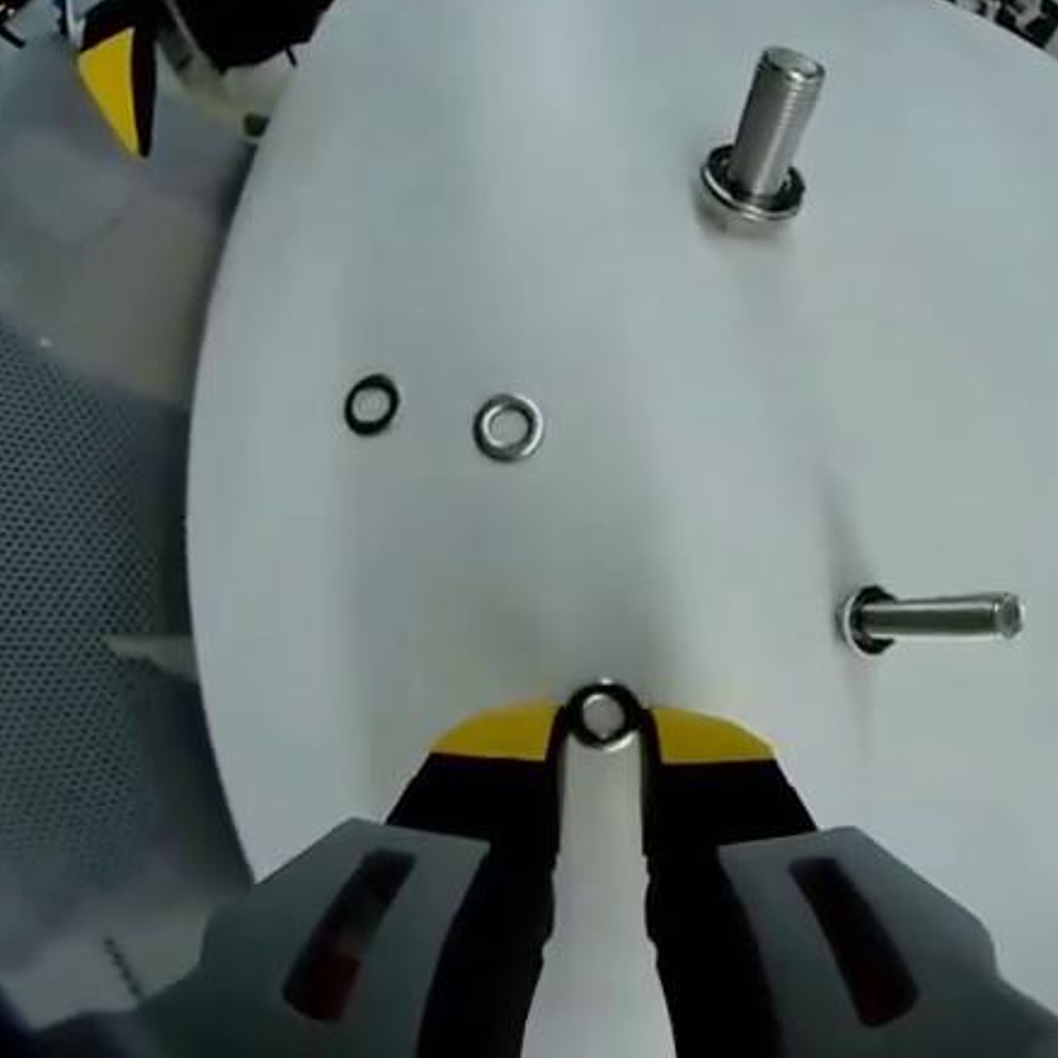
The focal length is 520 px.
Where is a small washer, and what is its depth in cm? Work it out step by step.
Pixel: (502, 451)
Endpoints: (475, 428), (543, 428)
Apparent size = 543 - 475 = 68 px
Real size ~ 1.9 cm
Depth = focal length * real size / apparent size = 520 * 1.9 / 68 = 14.5 cm
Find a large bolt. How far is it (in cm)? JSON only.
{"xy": [749, 175], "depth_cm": 13.2}
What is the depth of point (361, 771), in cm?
11.6
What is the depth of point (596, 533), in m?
0.13
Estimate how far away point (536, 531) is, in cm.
13.1
